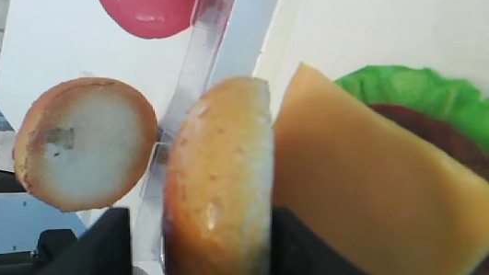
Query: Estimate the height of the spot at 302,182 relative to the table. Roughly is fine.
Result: 5 centimeters
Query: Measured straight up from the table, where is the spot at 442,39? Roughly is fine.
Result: 0 centimeters
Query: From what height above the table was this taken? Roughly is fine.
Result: 20 centimeters
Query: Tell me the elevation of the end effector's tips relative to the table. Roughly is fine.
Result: 12 centimeters
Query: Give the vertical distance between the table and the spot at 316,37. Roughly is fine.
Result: 0 centimeters
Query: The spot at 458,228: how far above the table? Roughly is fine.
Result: 5 centimeters
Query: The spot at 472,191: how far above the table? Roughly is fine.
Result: 5 centimeters
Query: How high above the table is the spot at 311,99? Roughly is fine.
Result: 5 centimeters
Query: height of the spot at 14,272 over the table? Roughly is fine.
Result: 5 centimeters
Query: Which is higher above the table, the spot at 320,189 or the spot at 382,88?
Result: the spot at 320,189
